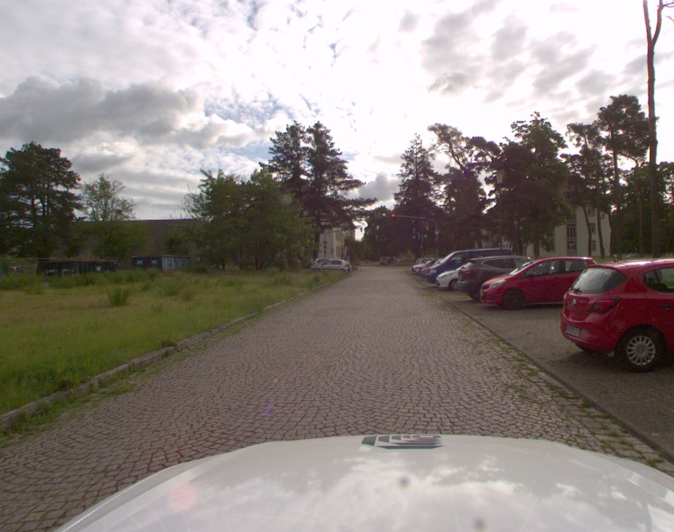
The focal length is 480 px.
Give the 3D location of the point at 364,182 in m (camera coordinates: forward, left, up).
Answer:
(70.48, -4.42, 11.99)

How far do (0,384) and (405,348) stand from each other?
210 inches

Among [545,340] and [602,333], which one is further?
[545,340]

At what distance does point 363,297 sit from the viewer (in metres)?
18.9

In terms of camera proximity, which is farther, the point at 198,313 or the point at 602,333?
the point at 198,313

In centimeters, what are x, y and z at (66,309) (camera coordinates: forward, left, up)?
(1755, 890, -141)

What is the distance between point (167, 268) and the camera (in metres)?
42.9

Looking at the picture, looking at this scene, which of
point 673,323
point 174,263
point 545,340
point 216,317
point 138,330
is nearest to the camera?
point 673,323

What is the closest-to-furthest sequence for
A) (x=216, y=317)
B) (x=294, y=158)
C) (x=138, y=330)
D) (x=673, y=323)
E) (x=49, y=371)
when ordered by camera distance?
(x=673, y=323) → (x=49, y=371) → (x=138, y=330) → (x=216, y=317) → (x=294, y=158)

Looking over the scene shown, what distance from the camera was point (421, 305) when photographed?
15.2 meters

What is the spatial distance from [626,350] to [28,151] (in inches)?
3247

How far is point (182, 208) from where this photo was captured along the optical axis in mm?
48606

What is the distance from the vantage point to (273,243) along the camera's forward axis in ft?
157

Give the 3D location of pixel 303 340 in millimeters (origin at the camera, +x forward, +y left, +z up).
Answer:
(9330, 564, -1374)

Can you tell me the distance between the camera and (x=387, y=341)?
28.4 ft

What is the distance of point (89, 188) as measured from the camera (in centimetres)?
7867

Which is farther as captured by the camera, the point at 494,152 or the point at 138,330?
the point at 494,152

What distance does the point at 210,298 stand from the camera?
2033 centimetres

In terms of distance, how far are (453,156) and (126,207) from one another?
49176 mm

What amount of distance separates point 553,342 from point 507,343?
2.65ft

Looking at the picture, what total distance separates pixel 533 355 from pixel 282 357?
3899 mm

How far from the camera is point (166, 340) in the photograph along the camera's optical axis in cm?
925

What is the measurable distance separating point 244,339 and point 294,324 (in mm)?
2090
